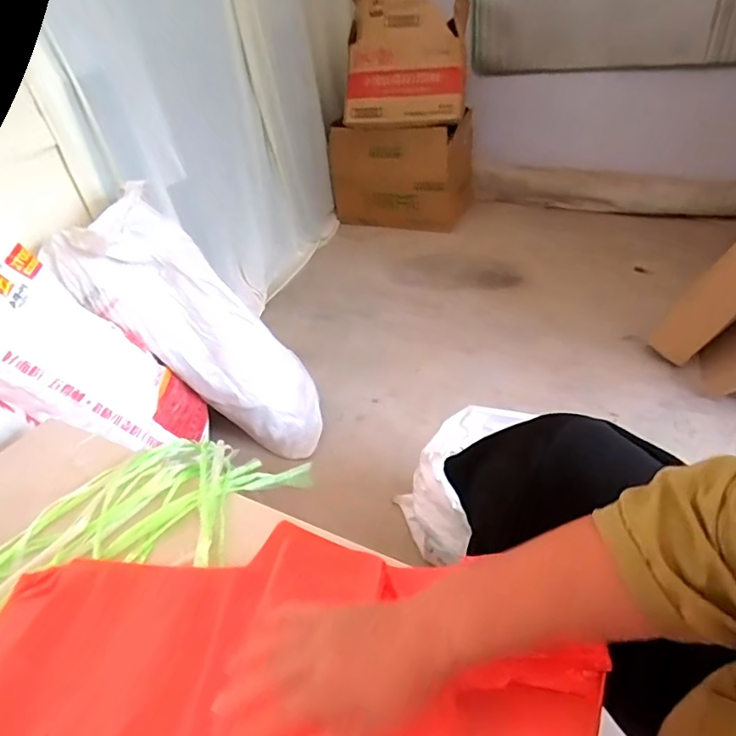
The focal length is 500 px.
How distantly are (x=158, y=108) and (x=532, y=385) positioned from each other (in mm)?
1205

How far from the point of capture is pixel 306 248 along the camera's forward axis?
204.3 centimetres

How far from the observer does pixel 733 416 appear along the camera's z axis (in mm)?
1140

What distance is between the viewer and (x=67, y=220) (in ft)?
3.563

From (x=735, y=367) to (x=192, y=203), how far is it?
1476 millimetres

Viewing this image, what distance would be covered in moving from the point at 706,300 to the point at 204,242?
4.501ft

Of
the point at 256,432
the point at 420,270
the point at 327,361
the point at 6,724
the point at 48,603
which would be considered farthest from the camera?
the point at 420,270

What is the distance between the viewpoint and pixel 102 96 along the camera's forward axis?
3.698 ft

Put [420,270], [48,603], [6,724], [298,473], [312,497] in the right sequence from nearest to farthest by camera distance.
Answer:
[6,724] → [48,603] → [298,473] → [312,497] → [420,270]

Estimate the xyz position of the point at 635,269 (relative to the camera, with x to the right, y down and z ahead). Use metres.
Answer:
(0.885, -0.327, 1.654)

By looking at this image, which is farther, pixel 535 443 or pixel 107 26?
pixel 107 26

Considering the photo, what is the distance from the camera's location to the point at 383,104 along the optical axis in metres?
1.674

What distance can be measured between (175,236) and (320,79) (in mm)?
1237

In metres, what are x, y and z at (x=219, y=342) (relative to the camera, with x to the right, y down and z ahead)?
(-0.331, -0.057, 1.111)

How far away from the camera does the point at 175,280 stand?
105.4cm

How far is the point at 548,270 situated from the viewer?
5.964 ft

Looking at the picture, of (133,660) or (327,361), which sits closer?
(133,660)

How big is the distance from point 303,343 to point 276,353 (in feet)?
1.324

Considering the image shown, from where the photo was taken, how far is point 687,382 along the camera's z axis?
1228 mm

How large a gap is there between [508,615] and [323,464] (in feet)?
2.631

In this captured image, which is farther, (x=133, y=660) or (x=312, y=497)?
(x=312, y=497)

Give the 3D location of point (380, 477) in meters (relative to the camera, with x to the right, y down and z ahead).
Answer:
(0.028, 0.249, 1.135)

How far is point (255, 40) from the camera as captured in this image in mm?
1632
